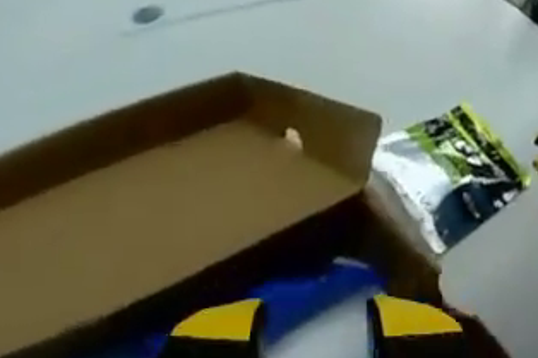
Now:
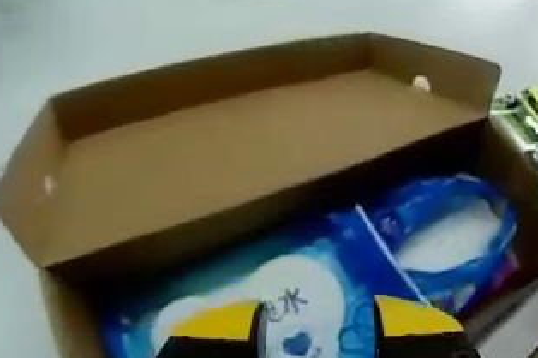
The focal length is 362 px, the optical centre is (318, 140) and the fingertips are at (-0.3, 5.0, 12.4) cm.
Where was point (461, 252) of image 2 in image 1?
out of view
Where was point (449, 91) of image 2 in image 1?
[320, 152]
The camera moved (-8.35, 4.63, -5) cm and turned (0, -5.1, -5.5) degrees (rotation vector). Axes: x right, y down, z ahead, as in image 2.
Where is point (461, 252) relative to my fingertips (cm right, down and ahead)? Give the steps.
Match in image 1: out of view, so can't triangulate
Depth by eye ≈ 21.7 cm
Right of the camera ≈ 9.4 cm
Down from the camera ≈ 7.4 cm
From the fingertips = (right, down, depth) − fingertips = (9.4, 7.4, 21.7) − (-0.3, 5.0, 12.4) = (9.7, 2.4, 9.3) cm
Between the fingers? no
